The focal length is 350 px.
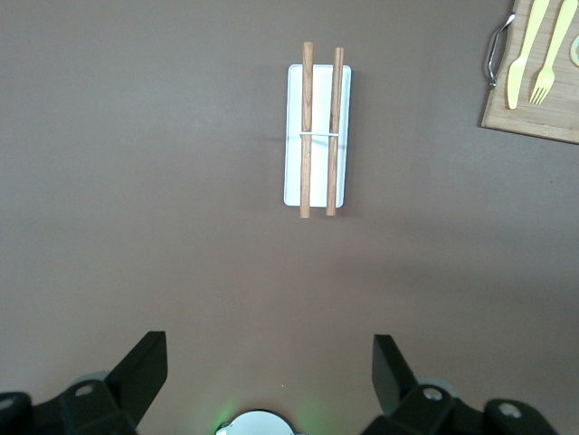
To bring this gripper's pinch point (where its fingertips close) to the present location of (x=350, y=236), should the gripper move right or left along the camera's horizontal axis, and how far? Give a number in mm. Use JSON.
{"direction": "right", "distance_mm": 117}

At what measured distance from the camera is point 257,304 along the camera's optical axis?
2.235 feet

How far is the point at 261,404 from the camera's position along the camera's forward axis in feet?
2.36

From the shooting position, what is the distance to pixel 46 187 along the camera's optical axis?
663 millimetres

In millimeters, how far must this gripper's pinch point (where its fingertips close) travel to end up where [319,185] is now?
420

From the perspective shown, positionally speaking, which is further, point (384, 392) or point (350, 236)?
point (350, 236)

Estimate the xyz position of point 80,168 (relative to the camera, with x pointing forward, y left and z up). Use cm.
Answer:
(65.2, 39.6, 10.0)

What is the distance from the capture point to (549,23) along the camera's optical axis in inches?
21.46

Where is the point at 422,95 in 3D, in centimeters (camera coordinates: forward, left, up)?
(59.5, -22.3, 21.4)

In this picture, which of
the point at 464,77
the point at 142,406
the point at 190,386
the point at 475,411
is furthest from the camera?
the point at 190,386

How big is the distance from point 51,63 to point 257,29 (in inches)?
14.77

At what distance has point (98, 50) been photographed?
61.2cm

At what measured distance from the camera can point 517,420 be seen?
0.300ft

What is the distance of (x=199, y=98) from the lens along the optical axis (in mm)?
617

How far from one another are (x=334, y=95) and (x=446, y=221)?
311 millimetres

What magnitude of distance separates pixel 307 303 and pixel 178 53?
506 mm

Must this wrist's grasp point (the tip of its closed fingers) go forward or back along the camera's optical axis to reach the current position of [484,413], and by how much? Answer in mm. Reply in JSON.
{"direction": "back", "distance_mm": 65}

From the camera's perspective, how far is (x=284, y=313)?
0.68 metres

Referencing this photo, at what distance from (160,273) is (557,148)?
753 millimetres

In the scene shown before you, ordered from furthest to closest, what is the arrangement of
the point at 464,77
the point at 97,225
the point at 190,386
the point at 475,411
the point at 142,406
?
the point at 190,386 > the point at 97,225 > the point at 464,77 > the point at 142,406 > the point at 475,411

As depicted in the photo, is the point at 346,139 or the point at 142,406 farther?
the point at 346,139

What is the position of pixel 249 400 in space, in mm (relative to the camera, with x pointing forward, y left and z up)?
(720, 89, -369)

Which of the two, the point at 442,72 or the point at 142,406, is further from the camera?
the point at 442,72

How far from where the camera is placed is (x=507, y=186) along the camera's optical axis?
0.61m

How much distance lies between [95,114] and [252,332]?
0.50m

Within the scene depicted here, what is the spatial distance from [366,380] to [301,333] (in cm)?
16.2

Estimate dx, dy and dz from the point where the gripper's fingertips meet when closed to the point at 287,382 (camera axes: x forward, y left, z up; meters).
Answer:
(0.544, 0.000, -0.265)
